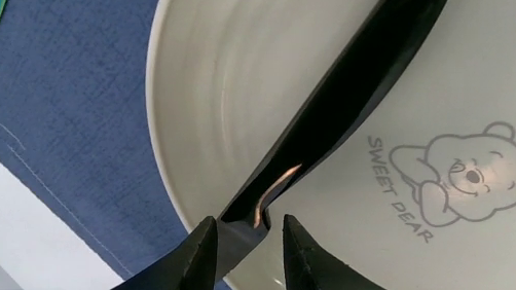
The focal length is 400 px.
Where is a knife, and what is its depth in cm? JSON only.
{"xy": [371, 62], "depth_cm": 10.7}
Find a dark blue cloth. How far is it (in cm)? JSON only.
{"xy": [47, 89], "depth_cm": 19.6}
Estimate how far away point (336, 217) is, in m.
0.15
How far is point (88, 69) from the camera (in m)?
0.17
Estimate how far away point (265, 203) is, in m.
0.14
